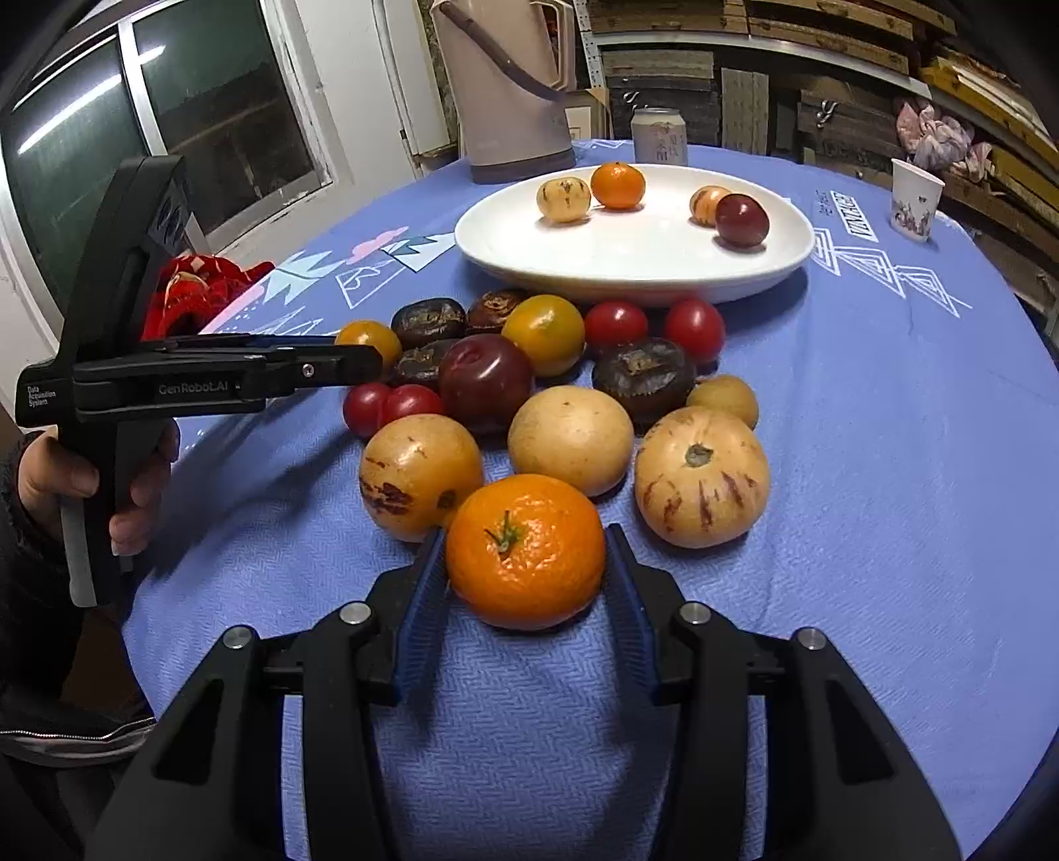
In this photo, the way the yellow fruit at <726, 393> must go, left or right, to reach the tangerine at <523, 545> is left.
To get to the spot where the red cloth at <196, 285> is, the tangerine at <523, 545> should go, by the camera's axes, 0.67 m to the left, 0.33 m up and 0.49 m forward.
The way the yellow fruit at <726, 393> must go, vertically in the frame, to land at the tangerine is down.
